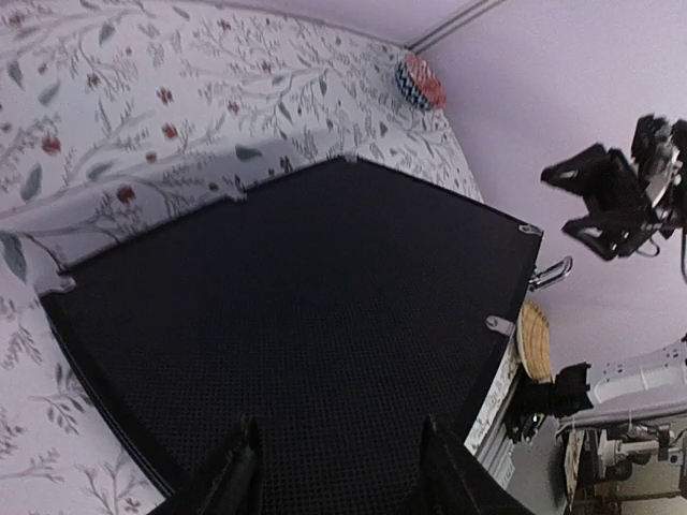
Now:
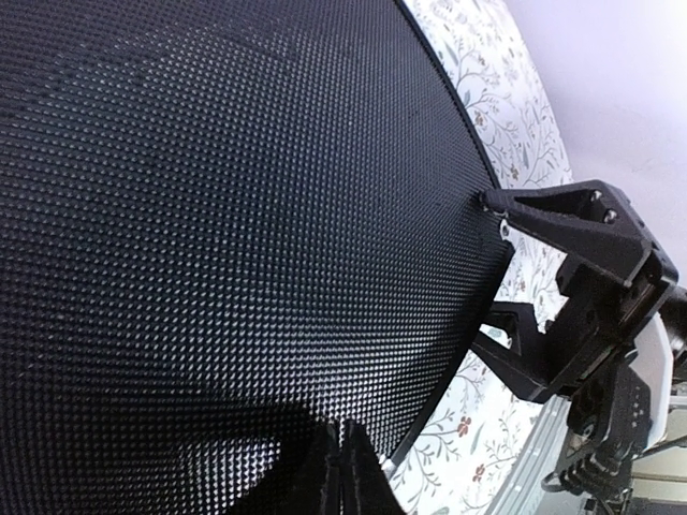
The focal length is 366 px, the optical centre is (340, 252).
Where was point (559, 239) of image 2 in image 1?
moved
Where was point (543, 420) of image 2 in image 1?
[486, 448]
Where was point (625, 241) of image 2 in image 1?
moved
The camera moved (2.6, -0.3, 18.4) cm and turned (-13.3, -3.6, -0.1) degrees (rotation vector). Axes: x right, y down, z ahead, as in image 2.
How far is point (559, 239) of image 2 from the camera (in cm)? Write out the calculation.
Same point in image 1: it moved, so can't triangulate
Estimated depth ≈ 13.7 cm
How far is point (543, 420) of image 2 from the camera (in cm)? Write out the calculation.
Same point in image 1: (486, 448)
Lens distortion: too large to triangulate
Estimated depth ≈ 35.4 cm
